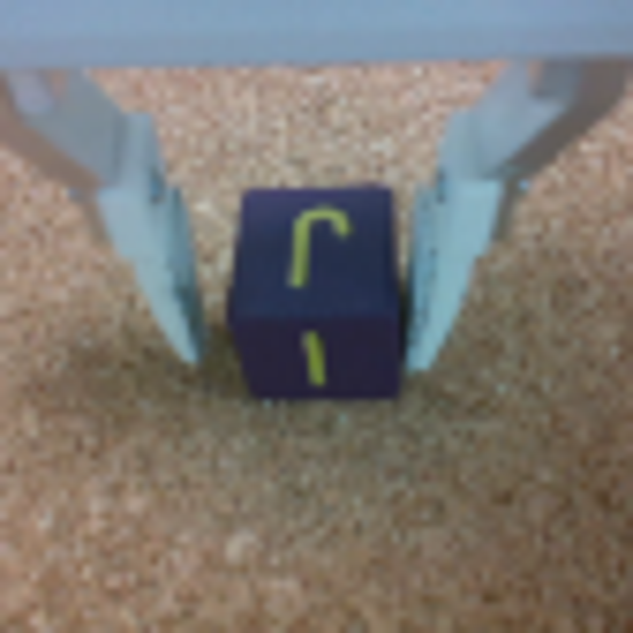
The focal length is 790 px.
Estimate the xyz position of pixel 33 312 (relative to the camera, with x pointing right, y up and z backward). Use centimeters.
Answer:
(-7.4, 0.1, -20.4)

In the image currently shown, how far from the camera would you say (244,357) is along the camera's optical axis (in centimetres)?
18.6

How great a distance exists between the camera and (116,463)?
17.9 cm

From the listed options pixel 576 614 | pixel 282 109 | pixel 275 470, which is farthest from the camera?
pixel 282 109

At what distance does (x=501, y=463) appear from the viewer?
172 millimetres

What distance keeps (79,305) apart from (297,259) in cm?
6.5

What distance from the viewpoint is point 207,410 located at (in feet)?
0.606

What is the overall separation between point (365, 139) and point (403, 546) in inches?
4.75

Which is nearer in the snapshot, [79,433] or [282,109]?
[79,433]

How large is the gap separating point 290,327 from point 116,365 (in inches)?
1.91

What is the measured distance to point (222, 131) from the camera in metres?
0.238

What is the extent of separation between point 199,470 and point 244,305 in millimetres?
38

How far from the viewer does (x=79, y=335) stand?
0.653 feet

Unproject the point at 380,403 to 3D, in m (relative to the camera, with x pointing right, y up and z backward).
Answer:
(0.013, -0.020, -0.183)

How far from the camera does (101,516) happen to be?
0.172 meters

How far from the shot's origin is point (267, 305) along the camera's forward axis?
171 millimetres

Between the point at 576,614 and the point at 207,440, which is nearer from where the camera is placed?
the point at 576,614

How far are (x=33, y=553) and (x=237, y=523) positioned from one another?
43mm

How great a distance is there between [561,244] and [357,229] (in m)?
0.059

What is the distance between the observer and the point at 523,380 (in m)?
0.183

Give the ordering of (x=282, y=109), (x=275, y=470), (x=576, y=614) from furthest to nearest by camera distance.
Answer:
(x=282, y=109) → (x=275, y=470) → (x=576, y=614)

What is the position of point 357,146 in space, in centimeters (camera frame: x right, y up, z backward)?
(1.0, 5.0, -23.0)

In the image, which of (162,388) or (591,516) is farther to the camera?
(162,388)
